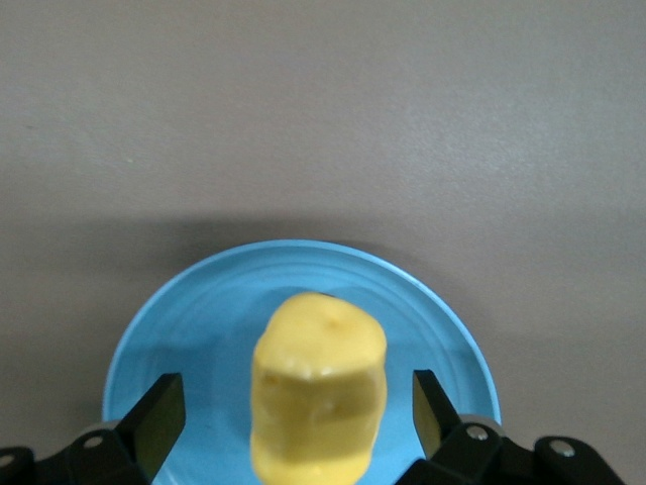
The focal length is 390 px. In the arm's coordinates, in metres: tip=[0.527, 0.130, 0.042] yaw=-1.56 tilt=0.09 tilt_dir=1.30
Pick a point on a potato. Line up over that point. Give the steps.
Potato: at (320, 394)
Where the gripper would land: (299, 386)
Error right in the picture ≈ 0.010 m
Error up in the picture ≈ 0.002 m
Picture right, in the arm's axes = (cos(yaw), sin(yaw)) = (cos(-1.56), sin(-1.56)) = (0.011, -1.000)
Picture up, in the arm's axes = (-sin(yaw), cos(yaw)) = (1.000, 0.011)
Move = error right × picture right + error up × picture up = 0.010 × (0.011, -1.000) + 0.002 × (1.000, 0.011) = (0.002, -0.010) m
Target = tip + move = (0.527, 0.130) + (0.002, -0.010) = (0.529, 0.120) m
Distance to move = √(0.002² + (-0.010)²) = 0.010 m
Lined up before the move (within 0.02 m)? 0.010 < 0.02, so yes
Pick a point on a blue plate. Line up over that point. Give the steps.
Blue plate: at (201, 323)
Where the gripper would land: (299, 386)
Error right in the picture ≈ -0.056 m
Error up in the picture ≈ 0.016 m
Picture right, in the arm's axes = (cos(yaw), sin(yaw)) = (cos(-1.56), sin(-1.56)) = (0.011, -1.000)
Picture up, in the arm's axes = (-sin(yaw), cos(yaw)) = (1.000, 0.011)
Move = error right × picture right + error up × picture up = -0.056 × (0.011, -1.000) + 0.016 × (1.000, 0.011) = (0.015, 0.056) m
Target = tip + move = (0.527, 0.130) + (0.015, 0.056) = (0.542, 0.186) m
Distance to move = √(0.015² + 0.056²) = 0.058 m
Lined up before the move (within 0.02 m)? 0.058 ≥ 0.02, so no
